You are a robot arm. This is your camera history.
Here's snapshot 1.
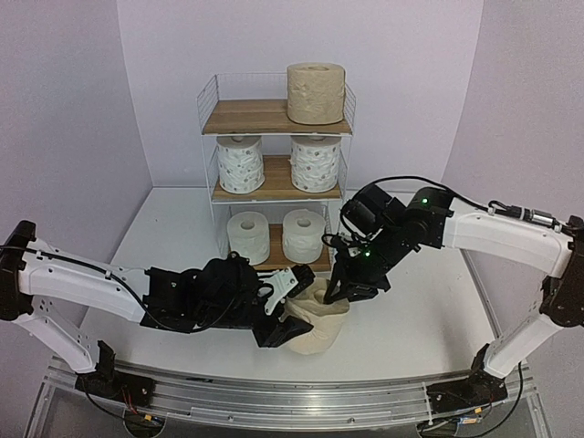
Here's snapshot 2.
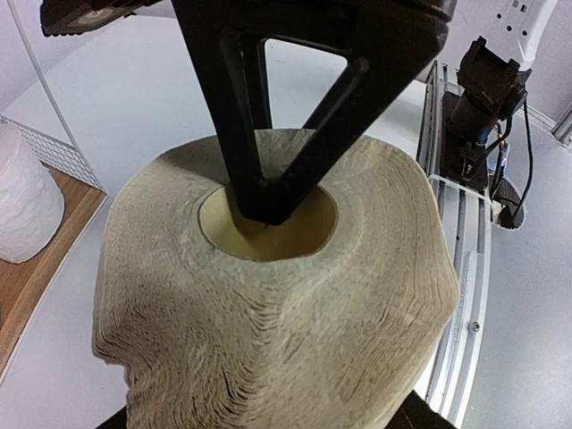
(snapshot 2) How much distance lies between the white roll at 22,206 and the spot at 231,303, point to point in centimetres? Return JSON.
{"result_cm": 27.5}
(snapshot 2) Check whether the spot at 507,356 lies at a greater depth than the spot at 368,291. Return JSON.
{"result": true}
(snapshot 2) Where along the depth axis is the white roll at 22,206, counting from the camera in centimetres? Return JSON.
{"result_cm": 21.7}
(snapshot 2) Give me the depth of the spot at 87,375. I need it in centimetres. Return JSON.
{"result_cm": 21.0}
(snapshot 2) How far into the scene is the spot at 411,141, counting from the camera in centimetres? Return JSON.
{"result_cm": 38.4}
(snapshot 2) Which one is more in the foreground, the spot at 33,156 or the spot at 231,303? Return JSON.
{"result": "spot at 231,303"}
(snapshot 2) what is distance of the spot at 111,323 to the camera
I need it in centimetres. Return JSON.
{"result_cm": 6.3}
